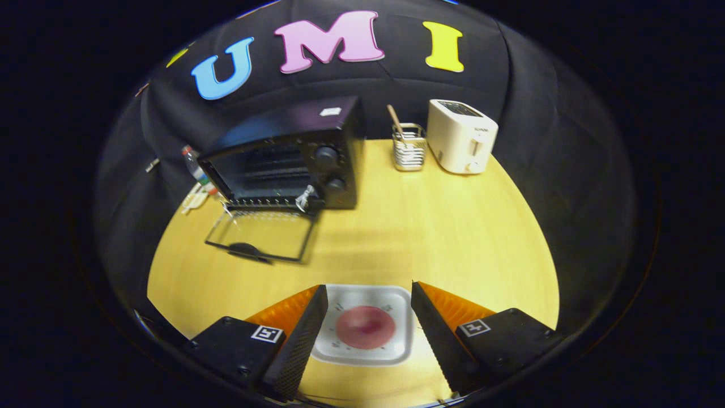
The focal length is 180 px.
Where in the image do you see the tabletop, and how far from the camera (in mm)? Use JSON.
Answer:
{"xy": [430, 226], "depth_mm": 332}

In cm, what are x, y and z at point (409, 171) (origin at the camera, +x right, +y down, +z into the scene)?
(10.3, -9.9, 43.3)

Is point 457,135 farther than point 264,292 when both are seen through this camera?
Yes

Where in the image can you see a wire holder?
(409, 149)

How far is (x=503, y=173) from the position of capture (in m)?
0.44

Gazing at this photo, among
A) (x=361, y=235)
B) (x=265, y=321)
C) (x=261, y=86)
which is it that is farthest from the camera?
(x=261, y=86)

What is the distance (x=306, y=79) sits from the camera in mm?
452

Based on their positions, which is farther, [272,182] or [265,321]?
[272,182]

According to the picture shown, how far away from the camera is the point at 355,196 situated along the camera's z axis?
0.33m

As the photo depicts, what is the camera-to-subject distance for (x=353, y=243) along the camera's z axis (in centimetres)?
31.4

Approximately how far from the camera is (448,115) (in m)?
0.34

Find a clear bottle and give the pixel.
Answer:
[192, 161]

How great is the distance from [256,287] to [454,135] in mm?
540

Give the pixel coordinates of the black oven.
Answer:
[289,153]

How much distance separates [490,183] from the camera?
411 millimetres

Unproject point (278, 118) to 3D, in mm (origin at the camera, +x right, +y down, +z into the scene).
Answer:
(-178, -202, 292)

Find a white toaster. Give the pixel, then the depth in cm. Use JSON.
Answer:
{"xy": [461, 136], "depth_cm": 34.2}

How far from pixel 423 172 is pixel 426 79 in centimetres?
42.9

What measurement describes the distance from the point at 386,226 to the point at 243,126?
1.321ft

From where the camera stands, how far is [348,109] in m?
0.29

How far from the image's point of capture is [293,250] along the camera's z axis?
0.998 feet

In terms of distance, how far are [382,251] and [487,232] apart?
0.744 feet

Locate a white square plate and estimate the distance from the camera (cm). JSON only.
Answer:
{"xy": [365, 326], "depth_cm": 20.7}
